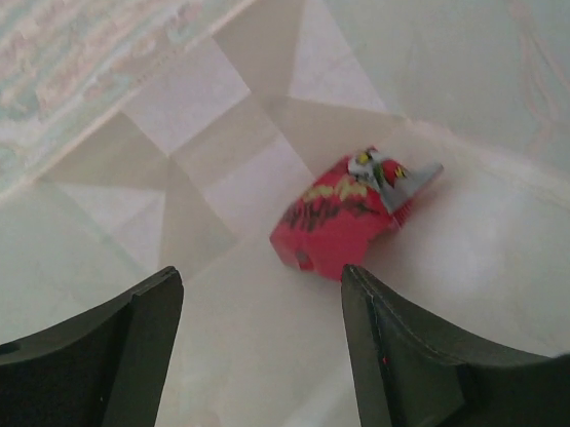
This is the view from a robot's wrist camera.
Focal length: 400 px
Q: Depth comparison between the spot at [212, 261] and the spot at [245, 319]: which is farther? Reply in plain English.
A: Probably the spot at [212, 261].
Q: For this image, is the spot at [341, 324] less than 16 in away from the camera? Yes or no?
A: yes
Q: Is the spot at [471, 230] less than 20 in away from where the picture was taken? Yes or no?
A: yes
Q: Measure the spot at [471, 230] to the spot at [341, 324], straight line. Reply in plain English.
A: Roughly 3.0 in in a straight line.
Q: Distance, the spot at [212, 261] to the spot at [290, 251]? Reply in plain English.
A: Looks like 3.4 in.
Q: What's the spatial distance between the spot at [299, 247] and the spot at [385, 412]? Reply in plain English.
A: 4.3 in or so.
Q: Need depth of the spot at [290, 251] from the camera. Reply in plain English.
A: The spot at [290, 251] sits about 8.1 in away.
